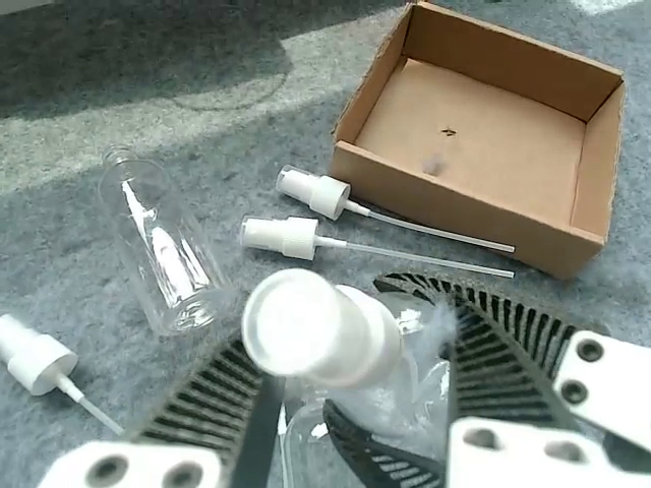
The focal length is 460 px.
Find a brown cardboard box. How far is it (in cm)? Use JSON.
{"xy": [477, 142], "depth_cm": 31.3}
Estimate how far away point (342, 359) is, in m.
0.089
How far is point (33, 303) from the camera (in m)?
0.232
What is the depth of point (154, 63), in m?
0.325
